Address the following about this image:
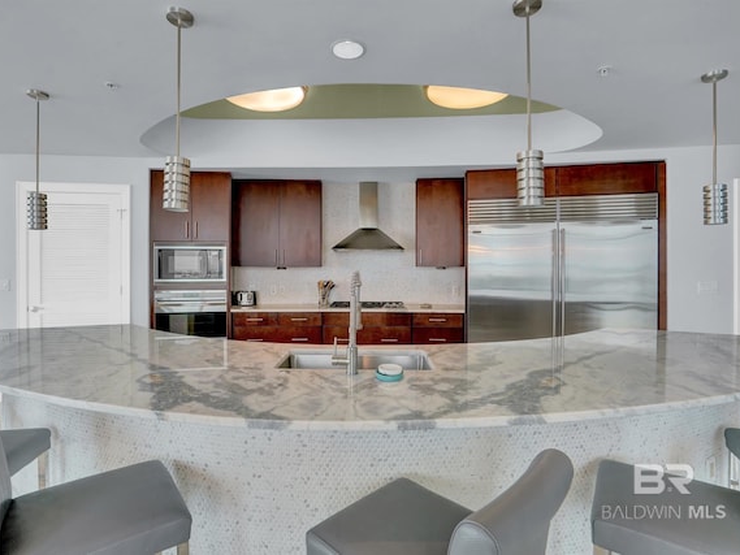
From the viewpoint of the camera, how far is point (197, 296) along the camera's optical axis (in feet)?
14.2

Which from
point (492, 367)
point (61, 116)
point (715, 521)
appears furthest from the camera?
point (61, 116)

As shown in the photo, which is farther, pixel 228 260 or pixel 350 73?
pixel 228 260

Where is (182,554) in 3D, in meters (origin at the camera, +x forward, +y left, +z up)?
(1.36, 0.59, -0.87)

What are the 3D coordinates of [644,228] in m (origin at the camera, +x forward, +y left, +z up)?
(3.99, -2.43, 0.44)

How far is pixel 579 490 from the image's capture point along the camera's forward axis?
1555mm

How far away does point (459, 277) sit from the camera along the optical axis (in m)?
5.07

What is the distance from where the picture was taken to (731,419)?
70.4 inches

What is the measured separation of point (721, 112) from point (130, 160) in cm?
480

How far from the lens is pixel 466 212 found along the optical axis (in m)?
4.43

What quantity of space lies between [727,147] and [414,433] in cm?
414

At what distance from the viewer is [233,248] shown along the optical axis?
15.4 ft

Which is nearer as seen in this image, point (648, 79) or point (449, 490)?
point (449, 490)

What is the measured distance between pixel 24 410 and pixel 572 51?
3.04 m

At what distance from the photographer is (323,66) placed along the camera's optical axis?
228cm

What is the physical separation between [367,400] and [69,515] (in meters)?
0.86

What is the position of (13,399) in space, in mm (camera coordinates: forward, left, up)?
(1989, 1651, -566)

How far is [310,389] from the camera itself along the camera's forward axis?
1484 mm

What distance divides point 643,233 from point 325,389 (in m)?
3.66

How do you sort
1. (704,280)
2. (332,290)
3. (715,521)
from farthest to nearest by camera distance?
(332,290) > (704,280) > (715,521)

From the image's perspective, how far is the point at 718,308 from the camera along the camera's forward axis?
3.94 meters

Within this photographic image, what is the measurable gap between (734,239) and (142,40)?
467 centimetres
